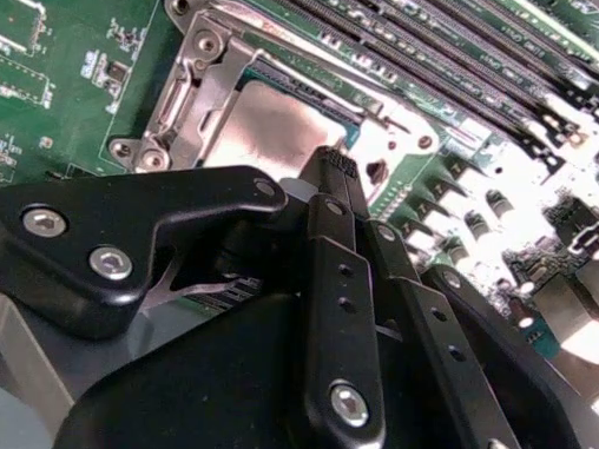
Q1. Please tell me the depth of pixel (18,291) as seen from the camera. (in inches) Tell me briefly.
A1. About 2.8 in.

Q2. Please tell me the depth of the cpu cover located at (190,105) as seen from the camera. (in inches) Tell me briefly.
A2. About 6.0 in.

Q3. Please tell me the depth of pixel (236,396) as seen from the camera. (in inches) Tell me briefly.
A3. About 2.6 in.

Q4. Please tell me the depth of pixel (528,325) as seen from the camera. (in inches) Tell me briefly.
A4. About 8.6 in.

